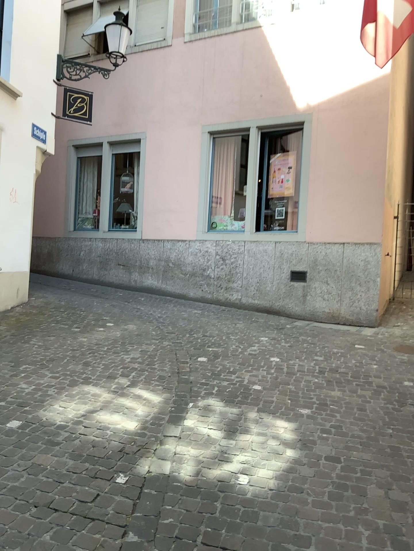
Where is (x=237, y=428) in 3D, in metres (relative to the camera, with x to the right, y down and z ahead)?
(0.20, 1.06, 3.13)

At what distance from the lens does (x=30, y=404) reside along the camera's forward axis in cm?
332

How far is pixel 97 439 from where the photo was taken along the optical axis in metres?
2.86

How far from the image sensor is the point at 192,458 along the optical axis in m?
2.69

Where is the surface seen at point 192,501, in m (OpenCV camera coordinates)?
(-0.08, 1.13, 2.27)

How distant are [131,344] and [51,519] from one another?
2.93 meters

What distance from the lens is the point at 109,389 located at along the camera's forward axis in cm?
370

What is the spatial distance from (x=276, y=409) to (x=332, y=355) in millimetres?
1701

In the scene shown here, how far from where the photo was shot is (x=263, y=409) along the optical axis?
3486 mm

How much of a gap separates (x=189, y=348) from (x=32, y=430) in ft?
7.43

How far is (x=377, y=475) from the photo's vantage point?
8.43ft

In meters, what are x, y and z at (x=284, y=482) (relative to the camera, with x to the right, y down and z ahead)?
(0.41, 1.13, 2.47)

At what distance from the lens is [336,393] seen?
12.6 feet

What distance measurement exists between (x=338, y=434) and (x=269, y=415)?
0.51 metres

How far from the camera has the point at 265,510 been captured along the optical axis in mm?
2215

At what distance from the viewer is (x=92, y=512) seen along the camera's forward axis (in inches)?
84.5
